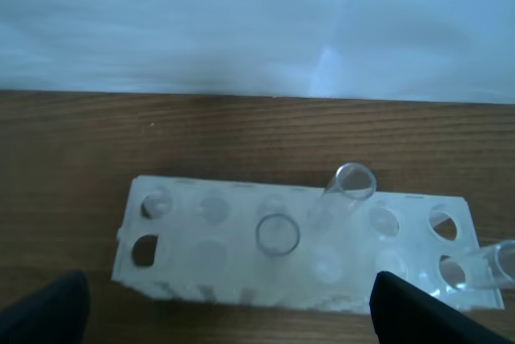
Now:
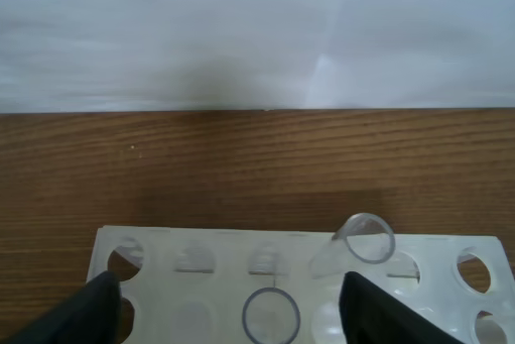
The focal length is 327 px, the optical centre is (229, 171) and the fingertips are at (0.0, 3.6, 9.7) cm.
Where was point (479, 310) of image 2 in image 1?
[442, 253]
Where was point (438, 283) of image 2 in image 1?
[413, 232]
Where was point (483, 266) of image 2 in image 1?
[452, 223]
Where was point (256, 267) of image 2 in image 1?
[264, 213]
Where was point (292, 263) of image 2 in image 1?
[294, 212]
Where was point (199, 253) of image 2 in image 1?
[217, 201]
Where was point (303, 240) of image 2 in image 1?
[303, 194]
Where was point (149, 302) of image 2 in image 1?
[175, 237]
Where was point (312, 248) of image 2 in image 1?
[310, 200]
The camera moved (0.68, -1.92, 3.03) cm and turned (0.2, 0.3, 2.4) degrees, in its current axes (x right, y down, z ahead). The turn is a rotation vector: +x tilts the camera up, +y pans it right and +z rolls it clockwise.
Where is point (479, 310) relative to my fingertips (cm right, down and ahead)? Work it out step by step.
Same point in image 1: (442, 253)
Lens distortion: small
With the camera's turn undone = (442, 253) rotated by (-0.2, -0.3, -2.4) degrees = (443, 245)
Shift in y = 245 - 310 = -65 px
Pixels from centre = 245 - 171 = 74 px
Depth = (focal length · move down - pixels from centre · move ahead) / shift = (327 · (-1.92) - 74 · 3.03) / (-65) = (-627.84 - 224.22) / (-65) = -852.06 / (-65) = 13.1 cm
Right of the camera = (x - centre x) · depth / focal length = (479 - 229) · 13.1 / 327 = 10.0 cm
Down from the camera = (y - centre y) · depth / focal length = (310 - 171) · 13.1 / 327 = 5.6 cm
Offset = (right, down, depth) - fingertips = (10.0, 5.6, 13.1) - (0.0, 3.6, 9.7) = (10.0, 2.0, 3.4) cm
If I closed now, would that point be between the fingertips? no
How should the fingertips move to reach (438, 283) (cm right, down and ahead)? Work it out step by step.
Same point in image 1: (413, 232)
Lens distortion: small
With the camera's turn undone = (413, 232) rotated by (-0.2, -0.3, -2.4) degrees = (413, 225)
Shift in y = 225 - 283 = -58 px
Pixels from centre = 225 - 171 = 54 px
Depth = (focal length · move down - pixels from centre · move ahead) / shift = (327 · (-1.92) - 54 · 3.03) / (-58) = (-627.84 - 163.62) / (-58) = -791.46 / (-58) = 13.6 cm
Right of the camera ≈ 8.8 cm
Down from the camera ≈ 4.8 cm
Offset = (right, down, depth) - fingertips = (8.8, 4.8, 13.6) - (0.0, 3.6, 9.7) = (8.8, 1.2, 3.9) cm
If I closed now, would that point be between the fingertips? no
